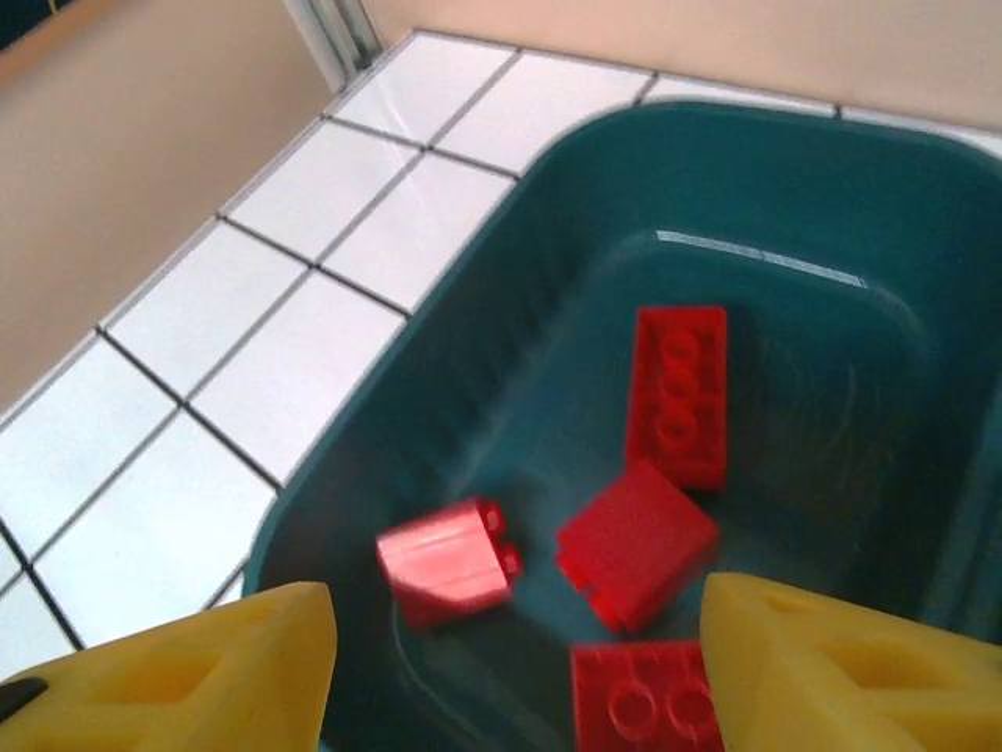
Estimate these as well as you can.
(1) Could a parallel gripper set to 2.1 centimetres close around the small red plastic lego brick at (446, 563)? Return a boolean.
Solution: False
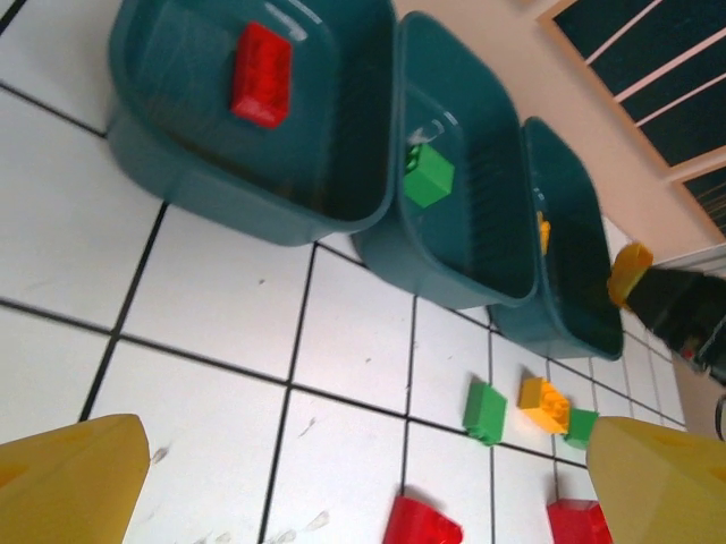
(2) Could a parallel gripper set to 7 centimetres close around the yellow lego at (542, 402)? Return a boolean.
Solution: True
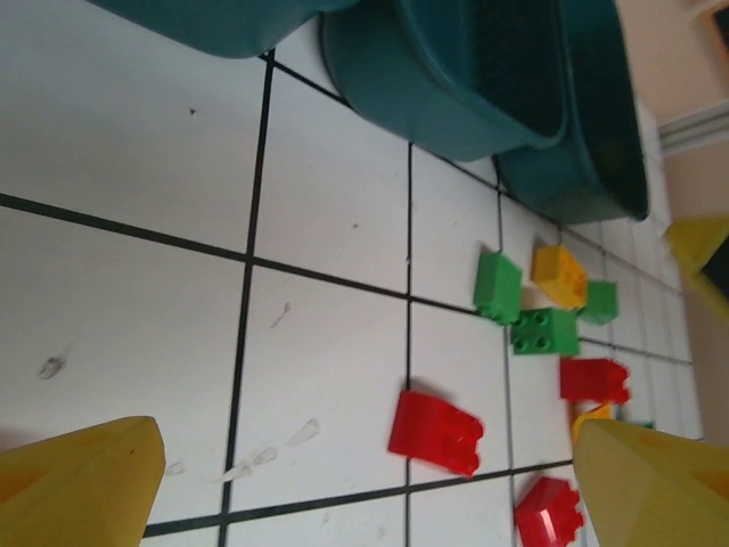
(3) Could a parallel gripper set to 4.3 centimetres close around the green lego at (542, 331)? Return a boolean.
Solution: True
